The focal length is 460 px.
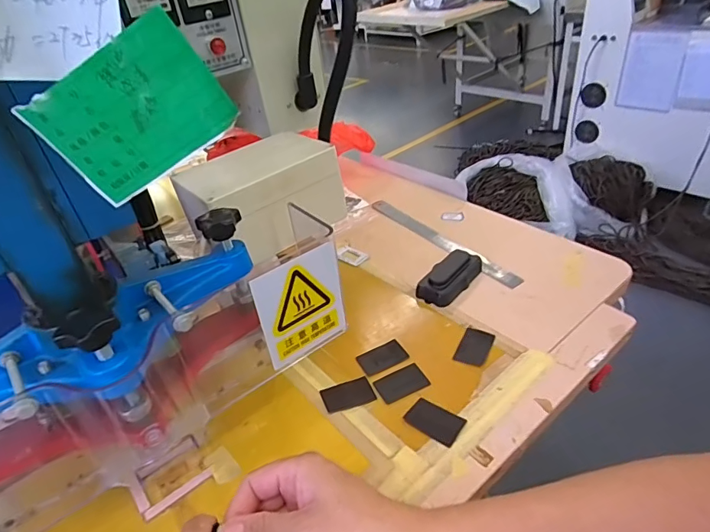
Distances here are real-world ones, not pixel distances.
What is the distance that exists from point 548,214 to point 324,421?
182.1 centimetres

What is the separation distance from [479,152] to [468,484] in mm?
2301

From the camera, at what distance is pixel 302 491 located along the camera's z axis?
1.101 feet

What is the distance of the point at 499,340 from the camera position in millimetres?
545

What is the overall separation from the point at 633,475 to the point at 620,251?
1771 millimetres

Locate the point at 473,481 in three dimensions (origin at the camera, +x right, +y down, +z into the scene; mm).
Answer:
(108, 196, 415)

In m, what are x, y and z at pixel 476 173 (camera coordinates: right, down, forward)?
(0.615, -0.468, 2.321)

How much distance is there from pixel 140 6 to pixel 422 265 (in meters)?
0.466

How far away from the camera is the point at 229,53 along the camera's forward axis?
21.47 inches

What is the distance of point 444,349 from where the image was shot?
0.538m

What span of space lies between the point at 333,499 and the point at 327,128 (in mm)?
395

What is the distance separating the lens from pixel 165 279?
364 mm

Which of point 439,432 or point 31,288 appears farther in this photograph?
point 439,432

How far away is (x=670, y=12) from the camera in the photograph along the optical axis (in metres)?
2.044

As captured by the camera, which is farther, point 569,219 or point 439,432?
point 569,219

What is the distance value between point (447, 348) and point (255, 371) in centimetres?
22.6

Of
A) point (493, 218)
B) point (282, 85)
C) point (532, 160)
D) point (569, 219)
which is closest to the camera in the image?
point (282, 85)

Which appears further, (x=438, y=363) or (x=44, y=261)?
(x=438, y=363)

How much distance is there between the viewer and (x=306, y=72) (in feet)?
1.958

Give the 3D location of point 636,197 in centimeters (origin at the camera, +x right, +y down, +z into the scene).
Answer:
(128.3, -31.2, 208.7)

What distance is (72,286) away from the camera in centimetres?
30.5

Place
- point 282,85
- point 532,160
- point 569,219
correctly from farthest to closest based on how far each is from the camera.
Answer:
point 532,160
point 569,219
point 282,85

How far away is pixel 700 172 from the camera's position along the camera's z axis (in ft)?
6.569
